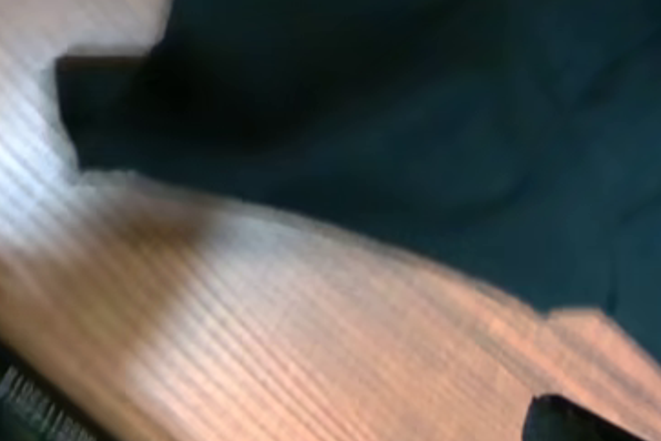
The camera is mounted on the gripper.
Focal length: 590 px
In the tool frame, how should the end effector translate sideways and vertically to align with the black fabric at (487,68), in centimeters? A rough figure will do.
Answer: The gripper should go 7 centimeters to the right and 3 centimeters up.
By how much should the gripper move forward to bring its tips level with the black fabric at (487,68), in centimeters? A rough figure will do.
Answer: Roughly 10 centimeters ahead of the tips.
